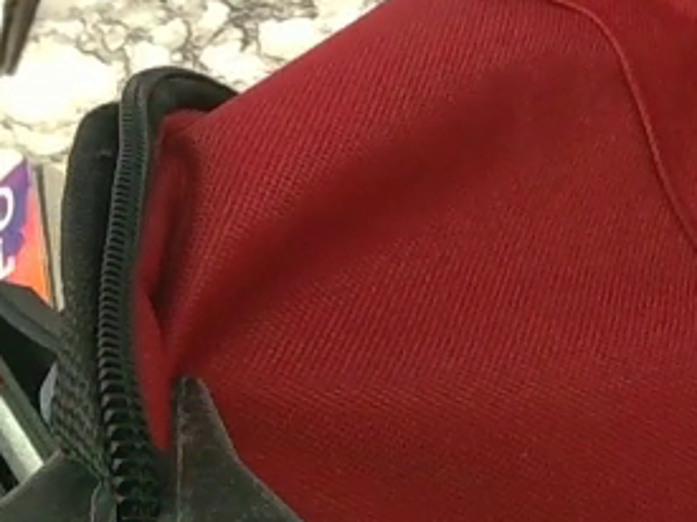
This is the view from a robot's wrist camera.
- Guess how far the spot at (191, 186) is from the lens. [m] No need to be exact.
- 0.19 meters
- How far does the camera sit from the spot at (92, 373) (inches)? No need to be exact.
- 5 inches
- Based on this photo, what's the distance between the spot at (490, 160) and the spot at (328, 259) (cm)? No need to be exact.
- 5 centimeters
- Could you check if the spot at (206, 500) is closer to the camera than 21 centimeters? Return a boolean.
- True
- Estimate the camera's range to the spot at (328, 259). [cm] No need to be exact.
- 21 centimeters
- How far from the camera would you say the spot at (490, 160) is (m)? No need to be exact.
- 0.23 meters
